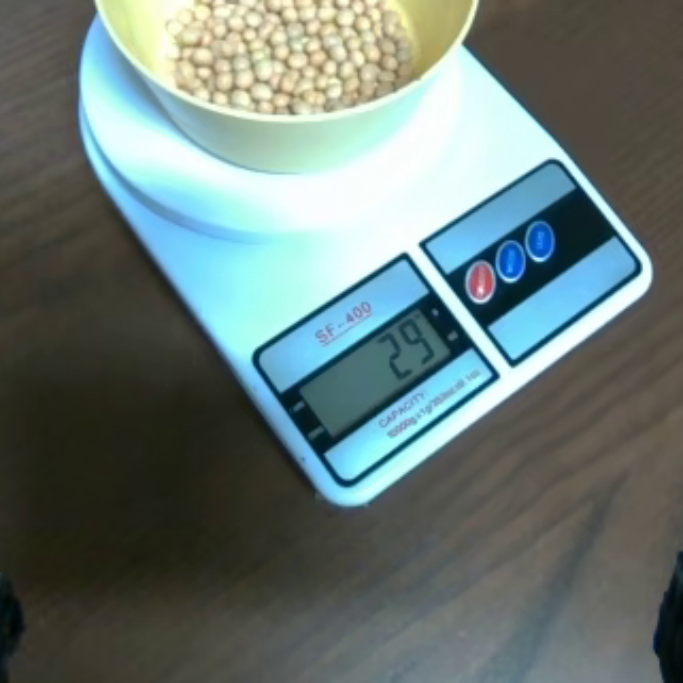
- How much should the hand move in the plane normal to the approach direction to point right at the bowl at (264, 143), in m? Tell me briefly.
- You'd move 0.023 m left and 0.039 m up.
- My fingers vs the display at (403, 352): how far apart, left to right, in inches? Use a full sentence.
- The lateral move that lines the hand up with the display at (403, 352) is 0.8 in right.
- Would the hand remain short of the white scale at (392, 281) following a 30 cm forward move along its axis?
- no
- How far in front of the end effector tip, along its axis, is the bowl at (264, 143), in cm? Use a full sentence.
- Measured along the approach axis, the fingertips are short of the bowl at (264, 143) by 14.6 cm.
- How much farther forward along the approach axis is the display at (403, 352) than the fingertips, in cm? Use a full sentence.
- For the fingertips to be even with the display at (403, 352), the arm must advance 14.5 cm.
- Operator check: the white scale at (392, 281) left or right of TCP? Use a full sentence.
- For alignment with the white scale at (392, 281), the direction of travel is right.
